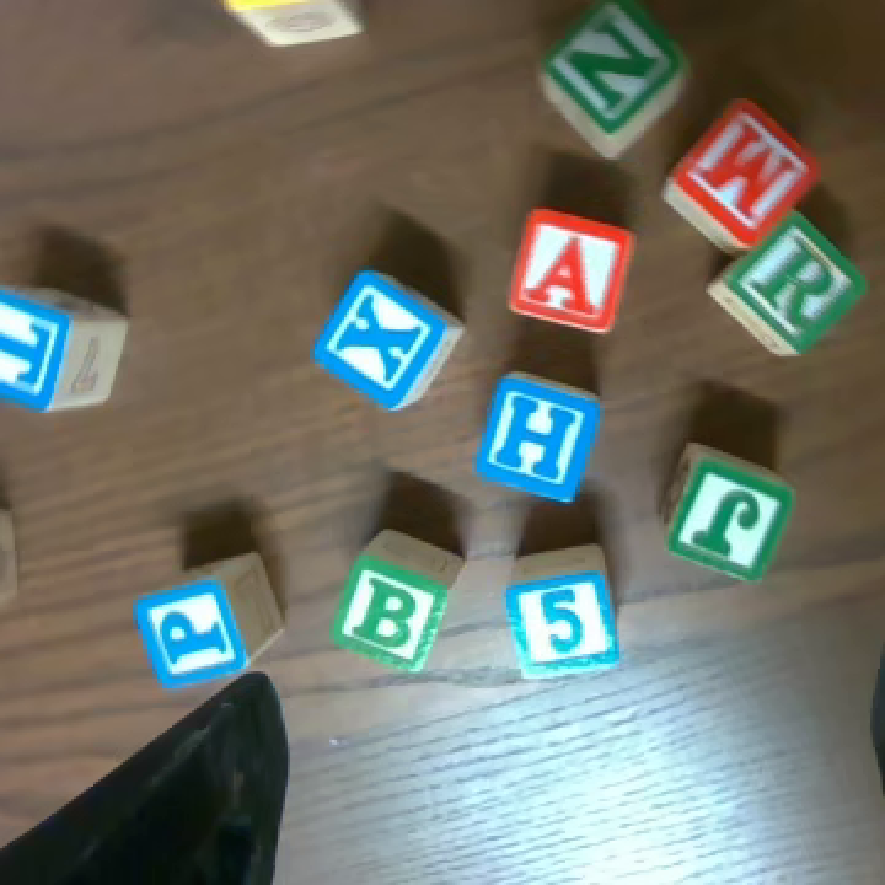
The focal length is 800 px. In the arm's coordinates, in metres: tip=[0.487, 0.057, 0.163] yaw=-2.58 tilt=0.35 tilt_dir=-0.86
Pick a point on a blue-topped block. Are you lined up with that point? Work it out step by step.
Blue-topped block: pixel (534, 451)
Spot straight below the gripper: (588, 503)
Gap right in the image ≈ -0.015 m
Gap up in the image ≈ 0.021 m
Image right, in the arm's axes = (cos(yaw), sin(yaw)) = (cos(-2.58), sin(-2.58)) = (-0.846, -0.533)
Image up, in the arm's axes = (-sin(yaw), cos(yaw)) = (0.533, -0.846)
Move = gap right · image right + gap up · image up = -0.015 · (-0.846, -0.533) + 0.021 · (0.533, -0.846) = (0.024, -0.010) m
New position = tip + move = (0.487, 0.057) + (0.024, -0.010) = (0.511, 0.047) m
Length of the move = √(0.024² + (-0.010)²) = 0.026 m
Lined up (within 0.02 m)? 0.026 ≥ 0.02, so no
